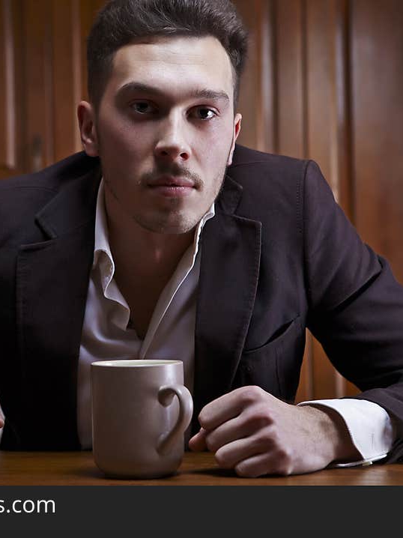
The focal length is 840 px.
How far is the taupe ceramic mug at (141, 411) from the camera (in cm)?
80.2
